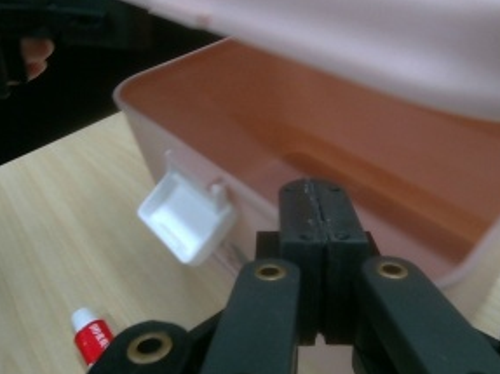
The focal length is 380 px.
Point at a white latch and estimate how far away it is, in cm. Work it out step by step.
Position in the image: (187, 214)
Opposite edges: (165, 244), (206, 189)
Size in pixels = sqrt((206 - 165)^2 + (244 - 189)^2) = 69 px
Actual size: about 2.9 cm
Depth = focal length * actual size / size in pixels = 380 * 2.9 / 69 = 16.0 cm
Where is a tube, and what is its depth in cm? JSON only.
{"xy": [91, 336], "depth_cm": 22.3}
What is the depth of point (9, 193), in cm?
36.5
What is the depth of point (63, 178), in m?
0.38
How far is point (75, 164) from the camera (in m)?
0.39
